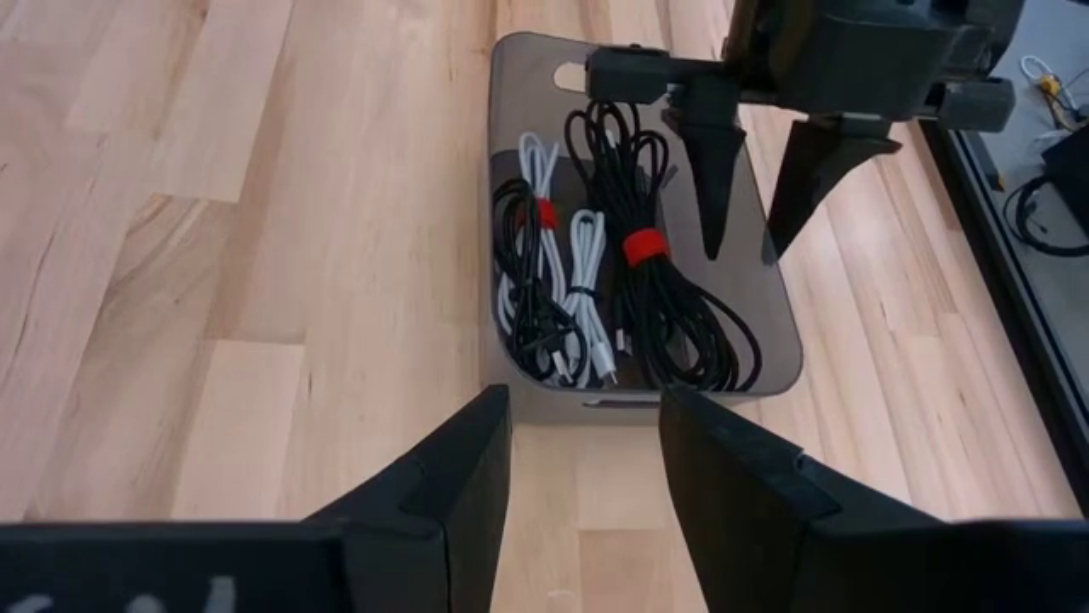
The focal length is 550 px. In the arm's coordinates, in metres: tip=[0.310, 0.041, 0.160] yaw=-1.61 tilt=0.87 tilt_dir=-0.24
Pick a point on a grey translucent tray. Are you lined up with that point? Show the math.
Grey translucent tray: pixel (531, 104)
Spot straight below the gripper: (477, 520)
Error right in the picture ~ 0.011 m
Error up in the picture ~ 0.217 m
Picture right, in the arm's axes = (cos(yaw), sin(yaw)) = (cos(-1.61), sin(-1.61)) = (-0.039, -0.999)
Picture up, in the arm's axes = (-sin(yaw), cos(yaw)) = (0.999, -0.039)
Move = error right * picture right + error up * picture up = 0.011 * (-0.039, -0.999) + 0.217 * (0.999, -0.039) = (0.216, -0.019) m
Target = tip + move = (0.310, 0.041) + (0.216, -0.019) = (0.526, 0.022) m
Length of the move = sqrt(0.216**2 + (-0.019)**2) = 0.217 m
Lined up (within 0.02 m)? 0.217 >= 0.02, so no
